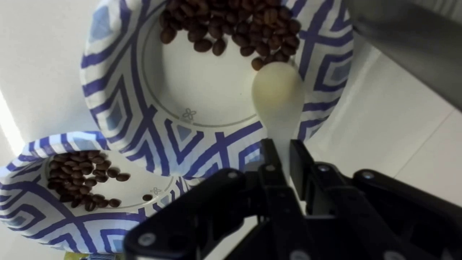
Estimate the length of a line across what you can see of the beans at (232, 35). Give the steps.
Physical span ≈ 7.8 cm
Edges: (159, 35), (296, 35)
Span in the image = 296 − 159 = 137 px
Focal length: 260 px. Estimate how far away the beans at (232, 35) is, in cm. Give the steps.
Distance from the camera = focal length × physical span ÷ span in the image = 260 × 7.8 ÷ 137 = 14.8 cm
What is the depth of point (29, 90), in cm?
16.8
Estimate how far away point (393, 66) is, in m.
0.206
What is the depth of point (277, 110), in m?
0.172
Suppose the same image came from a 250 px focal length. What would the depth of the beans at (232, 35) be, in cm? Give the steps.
Distance from the camera = focal length × physical span ÷ span in the image = 250 × 7.8 ÷ 137 = 14.2 cm
